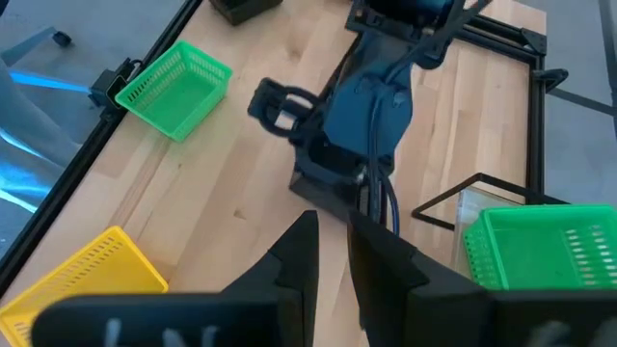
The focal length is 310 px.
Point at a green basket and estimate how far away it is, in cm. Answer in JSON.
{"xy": [174, 93], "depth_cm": 55.8}
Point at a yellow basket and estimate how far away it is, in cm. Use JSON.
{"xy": [108, 269], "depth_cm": 43.1}
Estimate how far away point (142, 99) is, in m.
0.522
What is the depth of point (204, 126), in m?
0.543
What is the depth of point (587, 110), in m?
1.687
